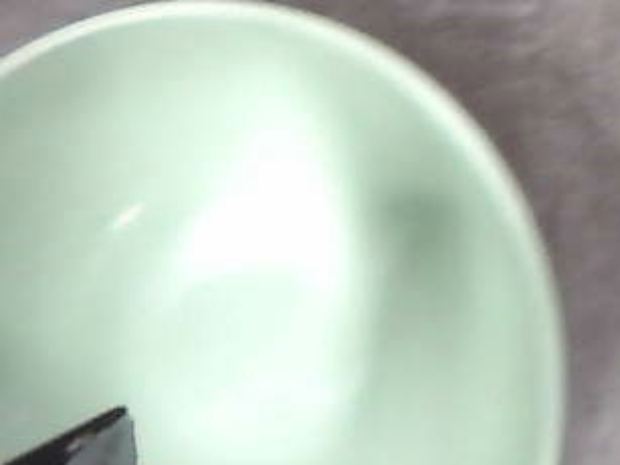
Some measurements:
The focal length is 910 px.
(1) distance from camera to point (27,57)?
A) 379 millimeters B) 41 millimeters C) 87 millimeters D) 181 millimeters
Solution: D
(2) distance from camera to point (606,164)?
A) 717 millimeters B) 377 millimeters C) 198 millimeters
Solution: C
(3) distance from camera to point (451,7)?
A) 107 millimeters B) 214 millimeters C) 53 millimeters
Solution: B
